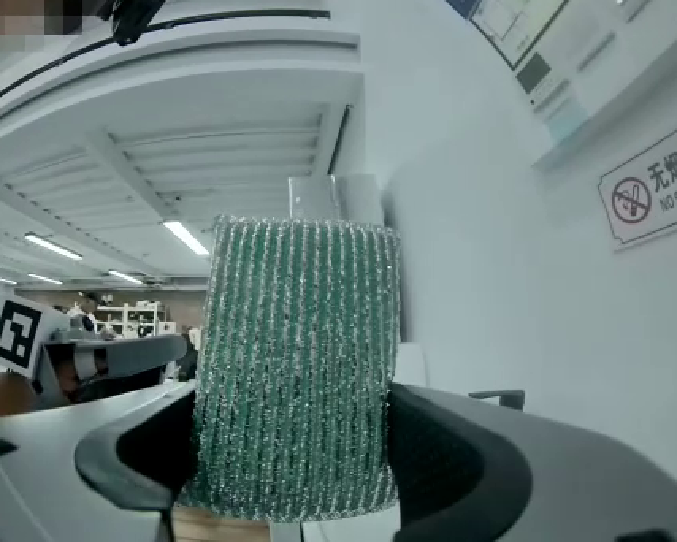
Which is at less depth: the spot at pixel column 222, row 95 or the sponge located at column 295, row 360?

the sponge located at column 295, row 360

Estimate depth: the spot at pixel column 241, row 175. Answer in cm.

215.6 cm

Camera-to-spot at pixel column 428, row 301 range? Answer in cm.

77.6 cm

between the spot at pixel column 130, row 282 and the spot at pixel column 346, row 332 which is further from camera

the spot at pixel column 130, row 282

